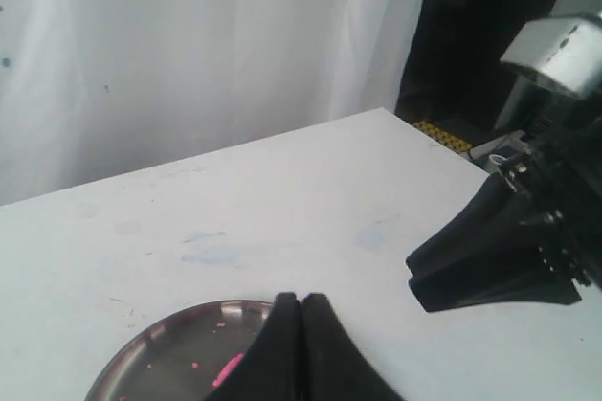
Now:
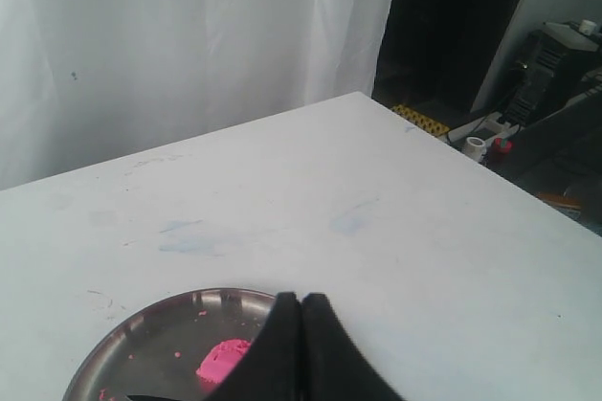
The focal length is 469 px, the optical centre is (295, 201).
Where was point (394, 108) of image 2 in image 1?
[416, 124]
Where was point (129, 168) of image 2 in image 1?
[154, 179]
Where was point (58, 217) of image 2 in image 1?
[84, 225]
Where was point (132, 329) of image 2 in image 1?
[153, 338]
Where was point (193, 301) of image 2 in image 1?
[214, 312]
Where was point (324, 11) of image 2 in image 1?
[349, 29]
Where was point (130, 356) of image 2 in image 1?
[149, 365]
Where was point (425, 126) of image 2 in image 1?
[447, 143]
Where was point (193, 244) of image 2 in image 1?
[214, 255]
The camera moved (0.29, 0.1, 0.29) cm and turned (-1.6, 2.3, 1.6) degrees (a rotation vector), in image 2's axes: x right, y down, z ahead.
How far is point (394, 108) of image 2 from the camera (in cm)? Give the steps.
Match in image 1: (416, 124)
Lens distortion: small
Corrected for the turn = (416, 124) rotated by (1.6, -2.3, -1.6) degrees = (394, 108)
Disparity in x = 394 - 394 = 0 px, too small to triangulate
Depth by eye: about 264.4 cm
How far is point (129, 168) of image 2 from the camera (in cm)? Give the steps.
Match in image 1: (154, 179)
Lens distortion: small
Corrected for the turn = (154, 179) rotated by (1.6, -2.3, -1.6) degrees = (132, 170)
Disparity in x = 132 - 129 = 3 px, too small to triangulate
Depth by eye: about 69.7 cm
